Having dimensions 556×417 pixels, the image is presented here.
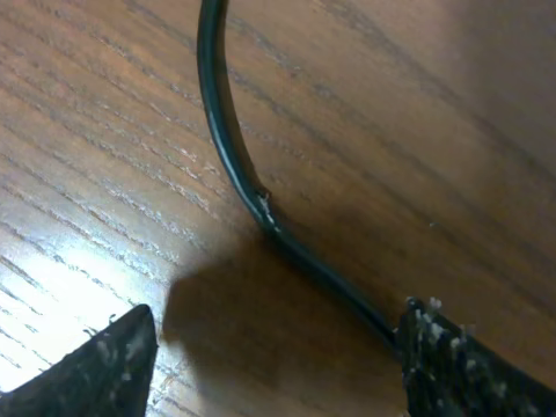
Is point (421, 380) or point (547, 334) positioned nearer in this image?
point (421, 380)

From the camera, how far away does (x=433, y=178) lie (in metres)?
0.103

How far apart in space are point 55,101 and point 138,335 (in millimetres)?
67

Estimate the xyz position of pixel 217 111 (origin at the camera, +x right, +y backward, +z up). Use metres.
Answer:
(-0.016, -0.100, 0.026)

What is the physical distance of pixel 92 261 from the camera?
0.103m

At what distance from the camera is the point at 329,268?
10.3 centimetres

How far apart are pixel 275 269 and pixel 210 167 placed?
3.3cm

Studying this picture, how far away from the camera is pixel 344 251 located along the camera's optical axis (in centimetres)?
10.4

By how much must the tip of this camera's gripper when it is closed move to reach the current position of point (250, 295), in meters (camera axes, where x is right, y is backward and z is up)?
(-0.005, -0.009, 0.010)

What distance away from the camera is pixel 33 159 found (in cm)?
10.1

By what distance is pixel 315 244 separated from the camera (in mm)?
103

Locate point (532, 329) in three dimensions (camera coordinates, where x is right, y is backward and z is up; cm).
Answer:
(7.0, -10.5, -3.4)

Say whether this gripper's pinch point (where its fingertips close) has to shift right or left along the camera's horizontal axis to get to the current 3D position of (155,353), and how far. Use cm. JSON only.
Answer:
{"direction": "left", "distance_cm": 3.0}

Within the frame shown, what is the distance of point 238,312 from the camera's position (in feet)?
0.342

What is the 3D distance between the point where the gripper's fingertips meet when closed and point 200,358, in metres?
0.023

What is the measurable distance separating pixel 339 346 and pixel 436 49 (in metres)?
0.085

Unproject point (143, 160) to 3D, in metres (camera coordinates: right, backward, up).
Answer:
(-0.037, -0.102, 0.013)

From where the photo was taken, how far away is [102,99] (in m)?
0.101

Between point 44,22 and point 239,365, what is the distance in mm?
108

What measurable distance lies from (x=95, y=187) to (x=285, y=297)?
61 mm

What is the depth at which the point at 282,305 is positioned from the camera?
104 millimetres

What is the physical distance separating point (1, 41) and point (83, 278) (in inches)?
2.71
